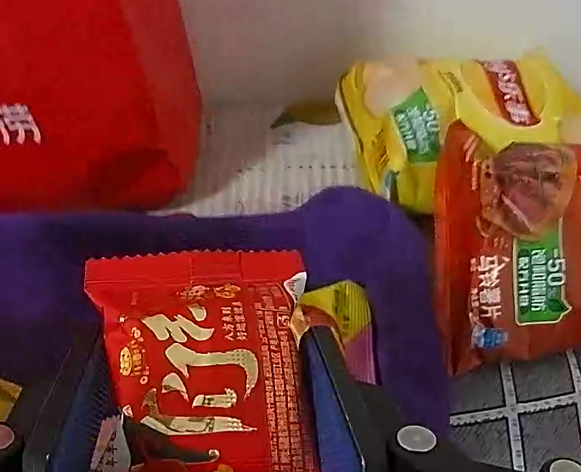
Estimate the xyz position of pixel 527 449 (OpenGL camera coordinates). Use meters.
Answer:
(0.118, -0.103, -0.220)

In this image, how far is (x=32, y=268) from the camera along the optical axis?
0.28 meters

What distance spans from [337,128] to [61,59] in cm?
20.2

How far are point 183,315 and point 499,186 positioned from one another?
17.9cm

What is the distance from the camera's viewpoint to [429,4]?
336 millimetres

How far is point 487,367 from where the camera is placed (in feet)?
0.81

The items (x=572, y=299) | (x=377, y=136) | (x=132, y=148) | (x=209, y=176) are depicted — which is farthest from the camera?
(x=209, y=176)

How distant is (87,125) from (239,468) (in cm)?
21.0

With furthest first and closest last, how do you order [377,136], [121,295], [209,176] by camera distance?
[209,176] > [377,136] > [121,295]

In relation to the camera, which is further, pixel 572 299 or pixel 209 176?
pixel 209 176

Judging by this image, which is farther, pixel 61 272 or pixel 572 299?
pixel 61 272

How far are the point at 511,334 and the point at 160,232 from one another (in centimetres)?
18.5

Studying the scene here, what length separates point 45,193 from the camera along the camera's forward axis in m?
0.29

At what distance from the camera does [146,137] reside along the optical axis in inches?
10.49

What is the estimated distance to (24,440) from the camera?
0.07m

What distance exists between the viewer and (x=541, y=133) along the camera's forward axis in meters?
0.29

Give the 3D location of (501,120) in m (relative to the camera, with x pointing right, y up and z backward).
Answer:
(0.127, 0.066, -0.288)

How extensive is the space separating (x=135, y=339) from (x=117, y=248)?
0.18 m

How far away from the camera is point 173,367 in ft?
0.34

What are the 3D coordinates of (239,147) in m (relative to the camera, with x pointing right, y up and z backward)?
(-0.035, 0.061, -0.357)

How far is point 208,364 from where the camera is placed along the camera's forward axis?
0.345 feet

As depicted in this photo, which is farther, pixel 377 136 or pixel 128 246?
pixel 377 136

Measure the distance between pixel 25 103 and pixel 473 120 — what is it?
24.6 cm
